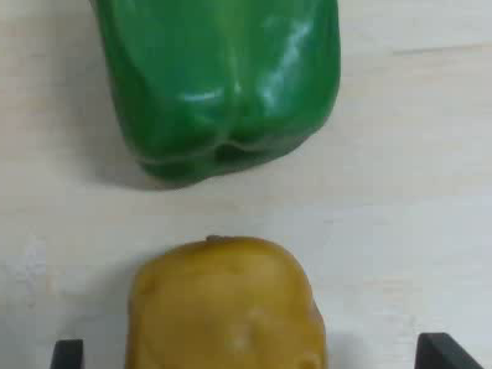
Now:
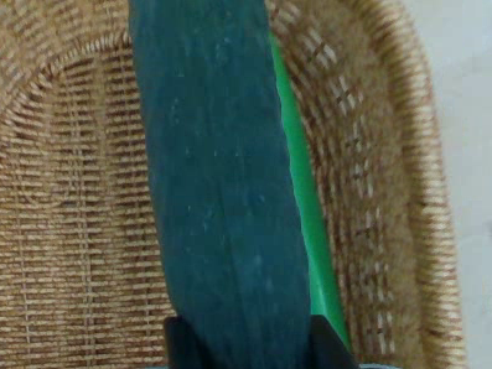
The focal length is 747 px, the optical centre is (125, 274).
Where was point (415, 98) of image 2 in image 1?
out of view
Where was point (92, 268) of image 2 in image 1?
out of view
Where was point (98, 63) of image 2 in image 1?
out of view
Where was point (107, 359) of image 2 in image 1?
out of view
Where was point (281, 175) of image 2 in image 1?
out of view
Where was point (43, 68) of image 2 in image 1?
out of view
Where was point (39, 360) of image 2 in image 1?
out of view
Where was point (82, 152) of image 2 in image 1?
out of view
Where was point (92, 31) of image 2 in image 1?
out of view
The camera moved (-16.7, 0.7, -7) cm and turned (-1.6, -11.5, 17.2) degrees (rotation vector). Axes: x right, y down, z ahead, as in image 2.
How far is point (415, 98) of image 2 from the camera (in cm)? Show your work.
Match in image 1: out of view, so can't triangulate
Depth ≈ 24.4 cm
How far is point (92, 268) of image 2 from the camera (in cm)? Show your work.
Match in image 1: out of view, so can't triangulate
Depth ≈ 34.8 cm
